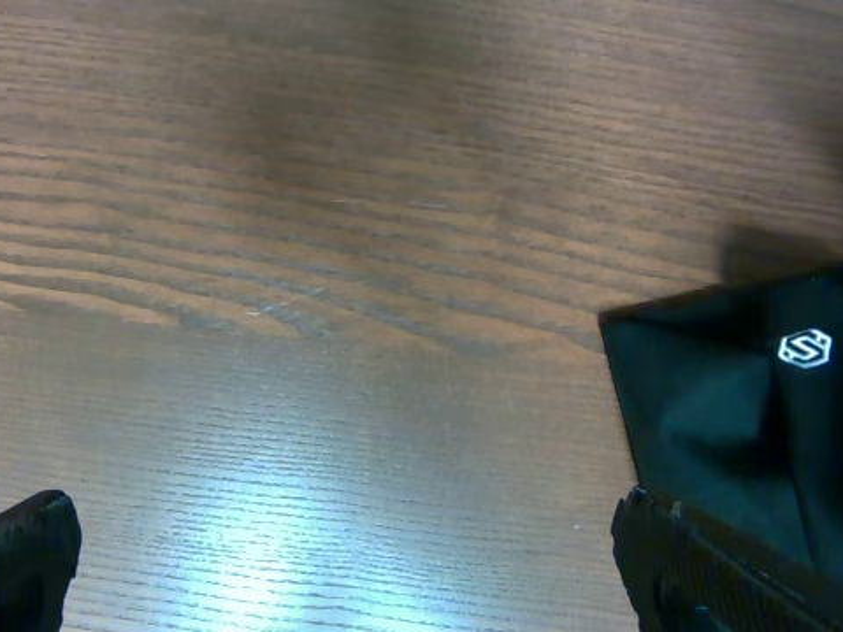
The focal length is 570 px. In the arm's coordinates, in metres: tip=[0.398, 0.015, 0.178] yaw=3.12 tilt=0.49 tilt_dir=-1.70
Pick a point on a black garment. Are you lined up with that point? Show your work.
Black garment: pixel (759, 367)
Spot straight below the gripper: (323, 397)
Error right in the picture ~ 0.191 m
Error up in the picture ~ 0.018 m
Picture right, in the arm's axes = (cos(yaw), sin(yaw)) = (cos(3.12), sin(3.12)) = (-1.000, 0.022)
Picture up, in the arm's axes = (-sin(yaw), cos(yaw)) = (-0.022, -1.000)
Move = error right * picture right + error up * picture up = 0.191 * (-1.000, 0.022) + 0.018 * (-0.022, -1.000) = (-0.191, -0.014) m
Target = tip + move = (0.398, 0.015) + (-0.191, -0.014) = (0.207, 0.001) m
Distance to move = sqrt((-0.191)**2 + (-0.014)**2) = 0.192 m
Lined up (within 0.02 m)? 0.192 >= 0.02, so no
